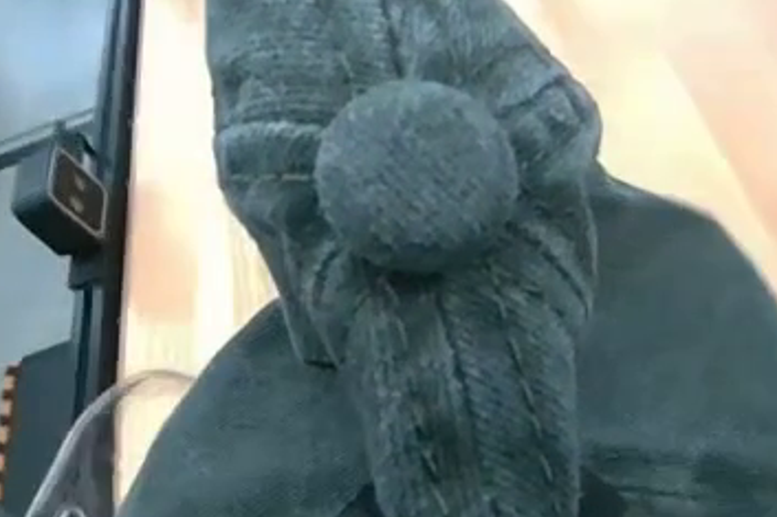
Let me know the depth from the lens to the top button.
I'd say 2.3 inches.
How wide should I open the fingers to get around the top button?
Just about 0.6 inches.
